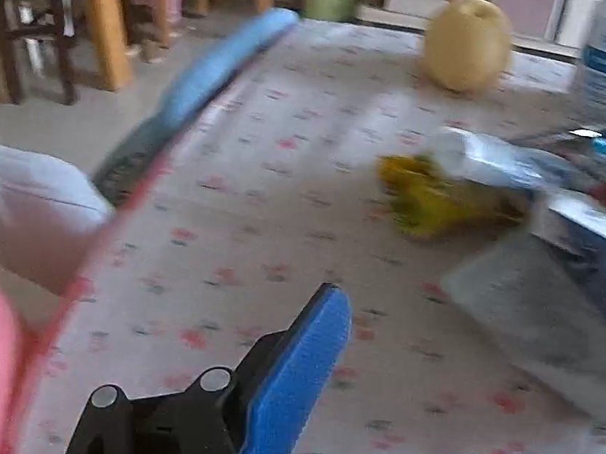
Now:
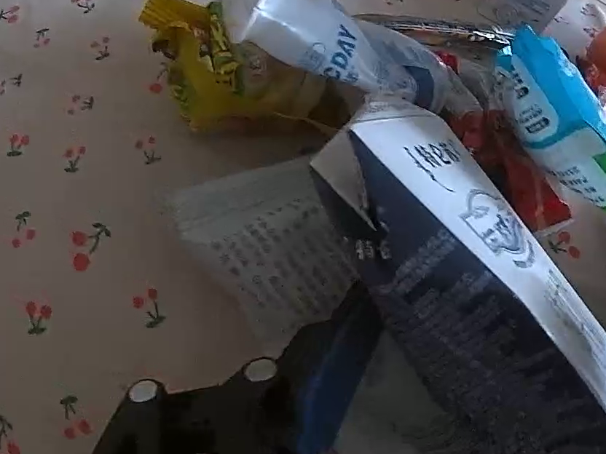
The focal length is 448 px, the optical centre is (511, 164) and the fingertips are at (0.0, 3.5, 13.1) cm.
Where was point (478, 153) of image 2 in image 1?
out of view
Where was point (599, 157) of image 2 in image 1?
out of view
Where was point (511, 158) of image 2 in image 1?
out of view
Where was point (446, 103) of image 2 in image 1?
[578, 185]
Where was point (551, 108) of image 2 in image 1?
out of view
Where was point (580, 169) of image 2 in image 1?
out of view
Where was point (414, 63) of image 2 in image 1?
[553, 166]
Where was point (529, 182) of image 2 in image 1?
out of view
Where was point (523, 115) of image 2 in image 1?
out of view
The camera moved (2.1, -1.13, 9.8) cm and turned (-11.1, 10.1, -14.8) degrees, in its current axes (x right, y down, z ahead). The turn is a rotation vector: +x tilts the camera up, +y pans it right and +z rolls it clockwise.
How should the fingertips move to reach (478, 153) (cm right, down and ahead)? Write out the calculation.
In image 1: out of view, so can't triangulate
Depth ≈ 16.5 cm
Right of the camera = (x - centre x) × depth / focal length = (478 - 511) × 16.5 / 448 = -1.2 cm
Down from the camera = (y - centre y) × depth / focal length = (153 - 164) × 16.5 / 448 = -0.4 cm
From the fingertips = (right, down, depth) - fingertips = (-1.2, -0.4, 16.5) - (0.0, 3.5, 13.1) = (-1.2, -3.9, 3.4) cm
Would the fingertips close on that exact spot? no
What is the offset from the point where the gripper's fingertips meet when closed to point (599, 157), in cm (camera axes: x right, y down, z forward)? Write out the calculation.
In image 1: out of view, so can't triangulate
Depth ≈ 14.3 cm
Right of the camera = (x - centre x) × depth / focal length = (599 - 511) × 14.3 / 448 = 2.8 cm
Down from the camera = (y - centre y) × depth / focal length = (157 - 164) × 14.3 / 448 = -0.2 cm
From the fingertips = (right, down, depth) - fingertips = (2.8, -0.2, 14.3) - (0.0, 3.5, 13.1) = (2.8, -3.7, 1.2) cm
Would the fingertips close on that exact spot? no
